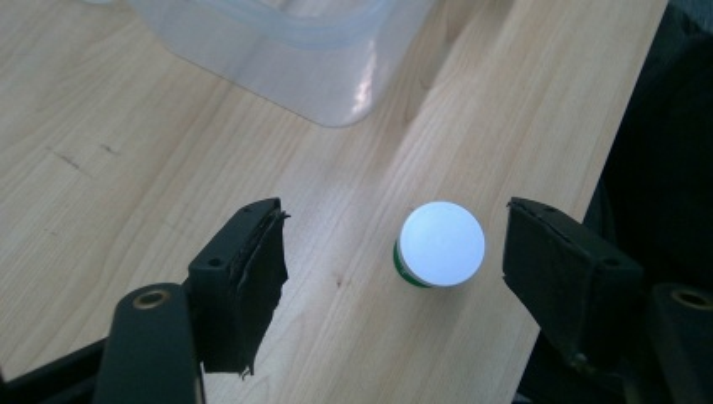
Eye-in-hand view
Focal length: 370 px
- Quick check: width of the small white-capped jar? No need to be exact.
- 4 cm
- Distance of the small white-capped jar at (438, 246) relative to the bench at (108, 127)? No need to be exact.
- 24 cm
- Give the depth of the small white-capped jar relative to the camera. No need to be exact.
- 17 cm
